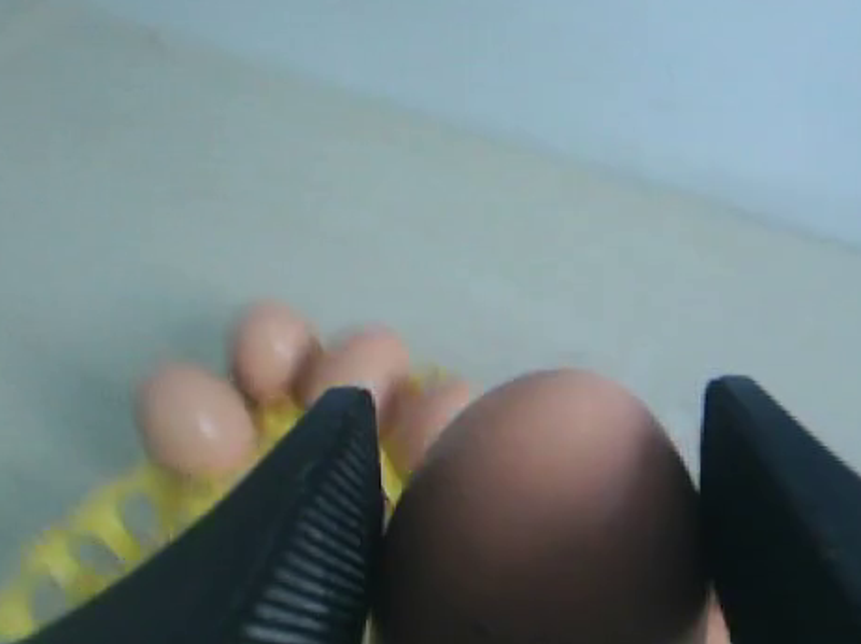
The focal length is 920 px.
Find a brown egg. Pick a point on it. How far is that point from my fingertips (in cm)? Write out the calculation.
Where the fingertips would meet: pixel (537, 452), depth: about 12.0 cm
Brown egg: pixel (195, 419), depth: about 40.7 cm
Forward = object depth - fingertip depth = 40.7 - 12.0 = 28.7 cm
Right of the fingertips: about -14.6 cm
Down from the fingertips: about 6.5 cm
Distance = sqrt(forward^2 + right^2 + down^2) = sqrt(28.7^2 + (-14.6)^2 + 6.5^2) = 32.8 cm
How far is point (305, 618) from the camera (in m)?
0.085
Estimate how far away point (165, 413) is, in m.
0.407
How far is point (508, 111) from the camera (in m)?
0.627
